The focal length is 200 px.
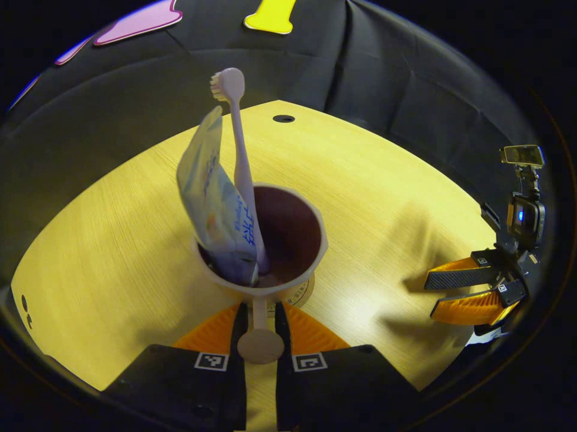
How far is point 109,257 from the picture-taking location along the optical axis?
0.163m

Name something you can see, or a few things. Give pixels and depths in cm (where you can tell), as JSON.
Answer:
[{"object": "coaster", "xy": [300, 292]}, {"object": "toothpaste", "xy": [216, 204], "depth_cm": 8.4}, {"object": "cup", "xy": [294, 239]}, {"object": "toothbrush", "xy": [240, 168]}, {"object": "counter", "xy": [119, 239], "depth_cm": 18.1}]

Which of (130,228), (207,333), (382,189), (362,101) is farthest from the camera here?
(362,101)

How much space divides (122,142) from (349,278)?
17.46 inches

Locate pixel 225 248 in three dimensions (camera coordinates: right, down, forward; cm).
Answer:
(-3.2, 1.9, 9.4)

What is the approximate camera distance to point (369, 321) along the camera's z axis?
16.3 centimetres

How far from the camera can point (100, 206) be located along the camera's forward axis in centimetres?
20.5

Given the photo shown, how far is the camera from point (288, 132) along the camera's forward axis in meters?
0.377

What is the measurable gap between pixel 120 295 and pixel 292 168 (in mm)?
317

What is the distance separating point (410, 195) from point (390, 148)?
170 millimetres

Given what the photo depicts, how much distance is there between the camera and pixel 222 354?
0.214ft

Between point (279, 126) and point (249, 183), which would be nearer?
point (249, 183)

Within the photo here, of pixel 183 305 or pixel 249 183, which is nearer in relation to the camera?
pixel 249 183

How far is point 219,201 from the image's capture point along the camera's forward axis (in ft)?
0.283

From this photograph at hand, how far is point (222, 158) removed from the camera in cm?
30.1

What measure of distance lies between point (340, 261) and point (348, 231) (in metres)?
0.049

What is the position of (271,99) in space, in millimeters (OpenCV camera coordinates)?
(-36, -395, 478)

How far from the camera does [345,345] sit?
0.078 metres
